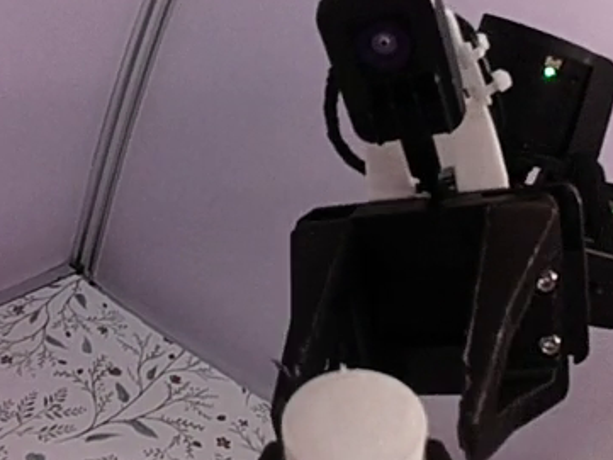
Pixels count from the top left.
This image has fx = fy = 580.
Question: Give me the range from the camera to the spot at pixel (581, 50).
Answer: Around 8.6 in.

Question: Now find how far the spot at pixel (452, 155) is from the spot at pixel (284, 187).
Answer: Around 20.0 in.

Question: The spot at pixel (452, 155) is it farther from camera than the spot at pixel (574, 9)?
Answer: Nope.

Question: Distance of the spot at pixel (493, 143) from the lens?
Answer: Around 7.4 in.

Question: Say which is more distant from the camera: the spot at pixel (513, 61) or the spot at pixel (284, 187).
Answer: The spot at pixel (284, 187).

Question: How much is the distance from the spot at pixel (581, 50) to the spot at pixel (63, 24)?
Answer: Around 21.7 in.

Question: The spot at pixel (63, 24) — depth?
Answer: Around 22.8 in.

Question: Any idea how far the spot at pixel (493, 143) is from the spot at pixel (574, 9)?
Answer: Around 17.7 in.

